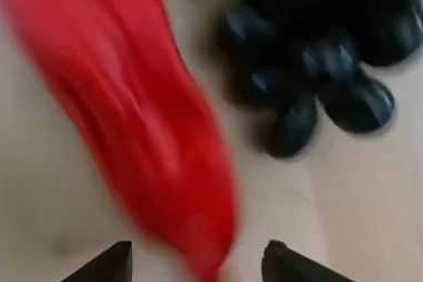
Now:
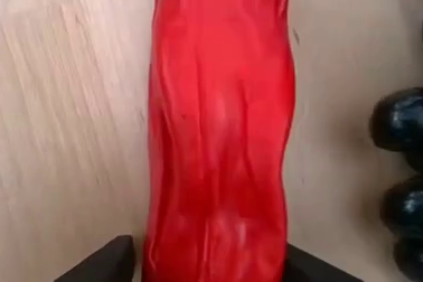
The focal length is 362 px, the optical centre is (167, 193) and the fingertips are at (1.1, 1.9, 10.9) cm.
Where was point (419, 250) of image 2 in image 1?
[253, 74]
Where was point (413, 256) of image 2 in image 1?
[249, 82]
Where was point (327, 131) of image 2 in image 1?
out of view
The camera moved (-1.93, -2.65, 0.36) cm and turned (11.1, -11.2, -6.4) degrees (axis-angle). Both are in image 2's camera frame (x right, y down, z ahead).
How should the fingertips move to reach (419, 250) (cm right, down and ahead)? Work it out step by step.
Same point in image 1: (253, 74)
Lens distortion: small
With the camera's turn undone = (253, 74) rotated by (-11.1, 11.2, 6.4) degrees = (337, 157)
Shift in y = 157 - 250 = -93 px
Pixels from centre = 157 - 193 = -36 px
Depth = (focal length * move down - pixels from centre * move ahead) / shift = (362 * (-2.65) - (-36) * 0.36) / (-93) = (-959.3 - (-12.96)) / (-93) = -946.34 / (-93) = 10.2 cm
Right of the camera = (x - centre x) * depth / focal length = (419 - 167) * 10.2 / 362 = 7.1 cm
Down from the camera = (y - centre y) * depth / focal length = (250 - 193) * 10.2 / 362 = 1.6 cm
From the fingertips = (right, down, depth) - fingertips = (7.1, 1.6, 10.2) - (1.1, 1.9, 10.9) = (6.0, -0.3, -0.7) cm
Between the fingers? no
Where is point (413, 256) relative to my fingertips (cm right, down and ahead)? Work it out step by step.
Same point in image 1: (249, 82)
Lens distortion: small
With the camera's turn undone = (249, 82) rotated by (-11.1, 11.2, 6.4) degrees = (332, 164)
Shift in y = 164 - 256 = -92 px
Pixels from centre = 164 - 193 = -29 px
Depth = (focal length * move down - pixels from centre * move ahead) / shift = (362 * (-2.65) - (-29) * 0.36) / (-92) = (-959.3 - (-10.44)) / (-92) = -948.86 / (-92) = 10.3 cm
Right of the camera = (x - centre x) * depth / focal length = (413 - 167) * 10.3 / 362 = 7.0 cm
Down from the camera = (y - centre y) * depth / focal length = (256 - 193) * 10.3 / 362 = 1.8 cm
From the fingertips = (right, down, depth) - fingertips = (7.0, 1.8, 10.3) - (1.1, 1.9, 10.9) = (5.9, -0.1, -0.6) cm
Between the fingers? no
